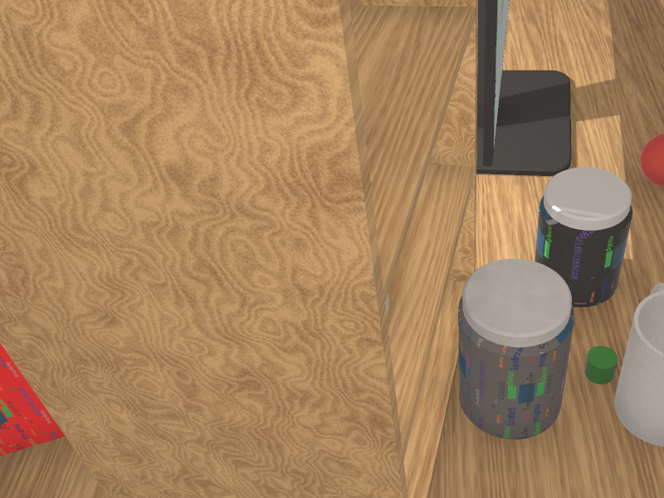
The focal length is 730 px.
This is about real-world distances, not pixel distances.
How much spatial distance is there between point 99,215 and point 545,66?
2.687 ft

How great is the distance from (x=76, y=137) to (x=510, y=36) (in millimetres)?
902

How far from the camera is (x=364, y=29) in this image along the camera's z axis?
52.7cm

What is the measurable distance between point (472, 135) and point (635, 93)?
1.466 ft

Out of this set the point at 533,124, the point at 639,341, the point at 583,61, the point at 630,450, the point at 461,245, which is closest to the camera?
the point at 639,341

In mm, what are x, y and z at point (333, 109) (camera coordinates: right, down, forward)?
(0, -50, 264)

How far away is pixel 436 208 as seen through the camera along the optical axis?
59.8 centimetres

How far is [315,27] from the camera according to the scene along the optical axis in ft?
0.797

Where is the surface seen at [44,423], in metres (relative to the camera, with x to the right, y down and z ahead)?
(-0.257, 0.156, 0.654)

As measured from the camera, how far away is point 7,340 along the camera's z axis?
46.5 centimetres

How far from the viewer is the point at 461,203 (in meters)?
0.598

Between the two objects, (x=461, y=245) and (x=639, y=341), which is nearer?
(x=639, y=341)

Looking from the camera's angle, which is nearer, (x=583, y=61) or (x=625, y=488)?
(x=625, y=488)

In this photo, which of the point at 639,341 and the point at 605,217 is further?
the point at 605,217

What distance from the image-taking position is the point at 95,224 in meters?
0.353

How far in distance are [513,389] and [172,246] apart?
320 mm

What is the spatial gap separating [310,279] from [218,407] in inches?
5.94

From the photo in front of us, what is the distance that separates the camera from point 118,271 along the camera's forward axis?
0.375 meters

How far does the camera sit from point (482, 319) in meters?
0.534

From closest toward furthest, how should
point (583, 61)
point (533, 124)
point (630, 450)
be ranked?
point (630, 450), point (533, 124), point (583, 61)

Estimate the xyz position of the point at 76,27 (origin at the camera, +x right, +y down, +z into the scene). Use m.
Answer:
(-0.095, -0.082, 0.272)

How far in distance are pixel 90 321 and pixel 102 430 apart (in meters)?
0.135

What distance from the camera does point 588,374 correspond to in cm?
64.2
